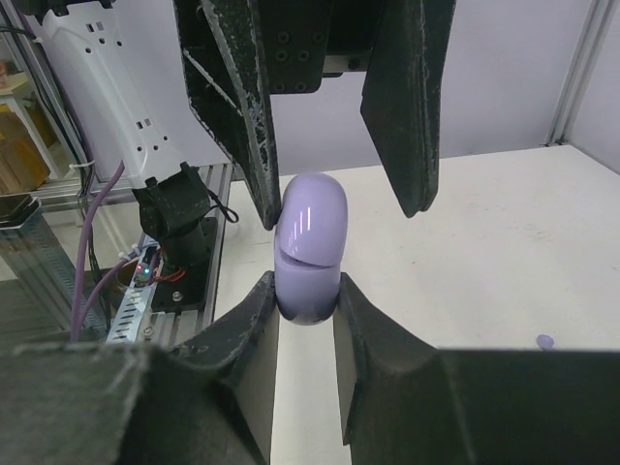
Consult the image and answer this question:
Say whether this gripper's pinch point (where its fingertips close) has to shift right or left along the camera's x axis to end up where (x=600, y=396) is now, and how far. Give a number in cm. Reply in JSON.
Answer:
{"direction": "right", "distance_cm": 2.6}

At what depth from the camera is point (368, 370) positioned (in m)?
0.067

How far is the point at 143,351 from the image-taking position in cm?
3.5

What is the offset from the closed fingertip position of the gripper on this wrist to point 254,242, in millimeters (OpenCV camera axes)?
(-87, -6, 437)

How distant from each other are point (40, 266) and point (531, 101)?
1170 mm

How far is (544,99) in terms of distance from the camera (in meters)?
0.791

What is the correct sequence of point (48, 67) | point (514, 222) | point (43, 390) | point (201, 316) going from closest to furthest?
point (43, 390) < point (201, 316) < point (514, 222) < point (48, 67)

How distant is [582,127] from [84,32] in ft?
2.873

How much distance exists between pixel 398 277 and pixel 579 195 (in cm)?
37.3

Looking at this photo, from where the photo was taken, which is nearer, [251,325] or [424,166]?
[251,325]

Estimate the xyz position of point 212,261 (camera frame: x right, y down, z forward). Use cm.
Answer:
(-14.4, 3.8, 55.0)

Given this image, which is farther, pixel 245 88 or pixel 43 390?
pixel 245 88

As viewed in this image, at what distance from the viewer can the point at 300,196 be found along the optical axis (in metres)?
0.114

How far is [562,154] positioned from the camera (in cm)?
73.8

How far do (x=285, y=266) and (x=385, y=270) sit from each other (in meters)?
0.421

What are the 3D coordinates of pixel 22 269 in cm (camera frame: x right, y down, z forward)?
(-68.4, 8.2, 88.3)

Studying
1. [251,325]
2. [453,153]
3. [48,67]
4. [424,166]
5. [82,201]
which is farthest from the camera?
[453,153]

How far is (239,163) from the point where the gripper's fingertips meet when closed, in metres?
0.052

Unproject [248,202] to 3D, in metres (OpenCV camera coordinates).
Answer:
(-0.113, -0.058, 0.678)

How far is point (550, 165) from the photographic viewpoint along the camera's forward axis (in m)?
0.707

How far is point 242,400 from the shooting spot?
6.5 centimetres

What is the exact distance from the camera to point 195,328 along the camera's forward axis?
0.465 metres

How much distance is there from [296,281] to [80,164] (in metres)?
0.799

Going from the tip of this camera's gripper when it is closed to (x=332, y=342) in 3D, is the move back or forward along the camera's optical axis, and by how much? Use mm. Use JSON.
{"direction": "forward", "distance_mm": 279}

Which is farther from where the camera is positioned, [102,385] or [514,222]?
[514,222]

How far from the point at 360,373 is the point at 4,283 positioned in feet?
3.695

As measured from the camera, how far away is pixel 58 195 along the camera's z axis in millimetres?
752
